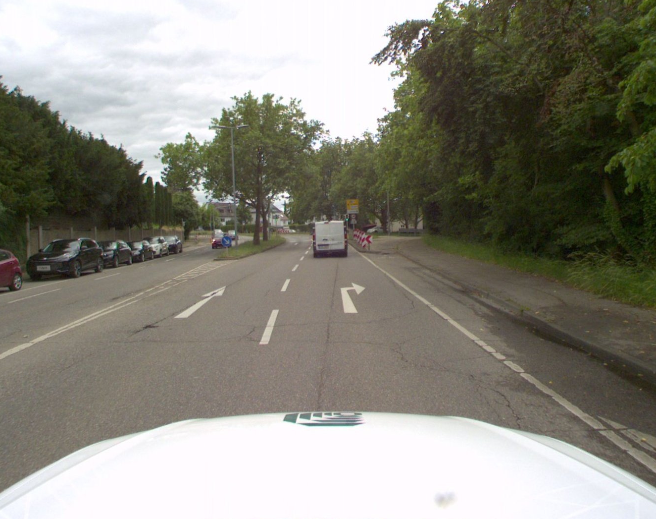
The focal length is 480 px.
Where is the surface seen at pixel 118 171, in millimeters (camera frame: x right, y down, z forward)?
(-13750, -5702, 30731)

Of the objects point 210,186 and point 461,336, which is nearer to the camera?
point 461,336

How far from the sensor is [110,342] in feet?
22.7

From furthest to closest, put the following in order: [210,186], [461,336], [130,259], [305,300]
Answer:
1. [210,186]
2. [130,259]
3. [305,300]
4. [461,336]

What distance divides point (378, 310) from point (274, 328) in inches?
93.2

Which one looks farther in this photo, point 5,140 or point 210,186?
point 210,186

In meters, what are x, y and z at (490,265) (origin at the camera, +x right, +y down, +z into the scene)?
(5.31, 0.19, 15.94)

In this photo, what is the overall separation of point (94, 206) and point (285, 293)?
81.0 ft

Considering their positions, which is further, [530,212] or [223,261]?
[223,261]

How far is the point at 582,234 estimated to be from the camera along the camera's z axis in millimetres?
11682

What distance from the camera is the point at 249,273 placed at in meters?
17.2

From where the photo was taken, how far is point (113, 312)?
9714 millimetres

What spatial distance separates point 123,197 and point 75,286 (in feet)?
72.0

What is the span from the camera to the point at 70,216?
98.1 feet

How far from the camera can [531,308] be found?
8.53m

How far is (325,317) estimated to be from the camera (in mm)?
8553

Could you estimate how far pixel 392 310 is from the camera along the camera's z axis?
30.0 ft

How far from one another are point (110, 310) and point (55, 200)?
63.7 feet

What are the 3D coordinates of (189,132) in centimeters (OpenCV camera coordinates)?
(-1157, -1046, 3909)

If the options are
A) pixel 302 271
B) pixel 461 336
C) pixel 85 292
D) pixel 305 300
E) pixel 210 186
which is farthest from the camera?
pixel 210 186

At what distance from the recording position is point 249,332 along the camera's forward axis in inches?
288

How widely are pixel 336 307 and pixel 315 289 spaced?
2.84m

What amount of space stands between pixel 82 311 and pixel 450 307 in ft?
24.6
